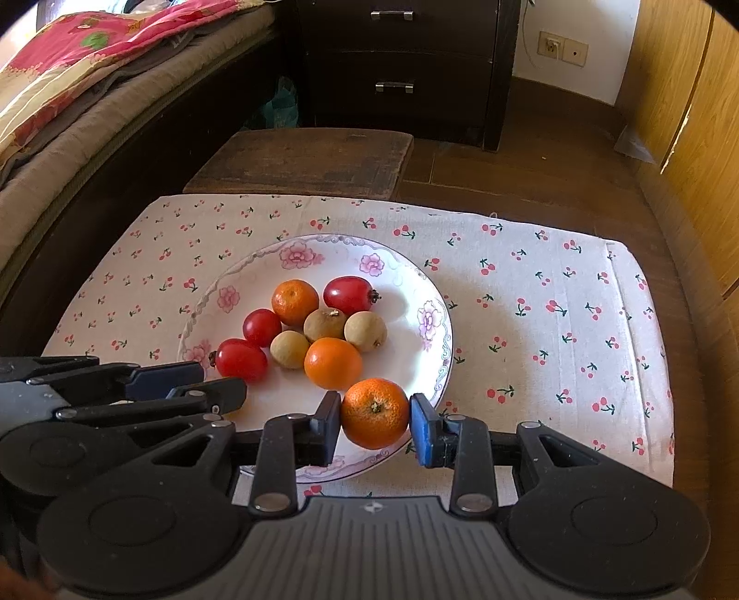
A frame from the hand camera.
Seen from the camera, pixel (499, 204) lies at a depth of 0.69 meters.
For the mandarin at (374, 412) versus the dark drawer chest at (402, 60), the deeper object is the dark drawer chest.
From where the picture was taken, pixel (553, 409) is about 0.21 meters away.
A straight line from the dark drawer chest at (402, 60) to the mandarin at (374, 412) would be 0.81 meters long.
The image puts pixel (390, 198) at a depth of 0.33 meters.
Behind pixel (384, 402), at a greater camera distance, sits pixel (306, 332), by 0.09 meters.
